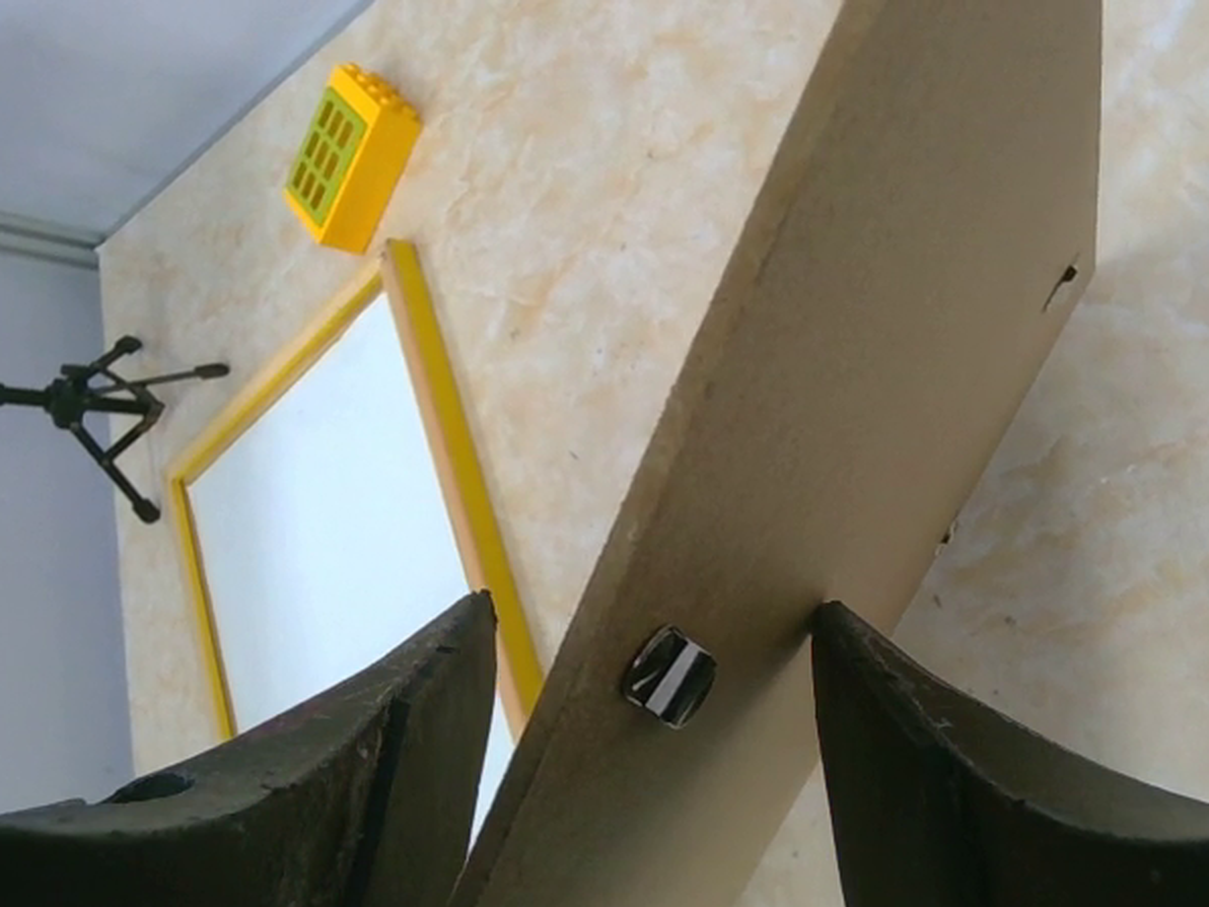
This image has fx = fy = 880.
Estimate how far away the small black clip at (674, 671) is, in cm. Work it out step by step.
True size ≈ 1.0 cm
Edges: (648, 711), (694, 642)
Apparent size = sqrt((694 - 648)^2 + (711 - 642)^2) = 83 px
Depth = focal length * true size / apparent size = 880 * 1.0 / 83 = 10.6 cm
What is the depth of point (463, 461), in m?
0.508
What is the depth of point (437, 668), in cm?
10.7
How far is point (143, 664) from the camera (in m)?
0.770
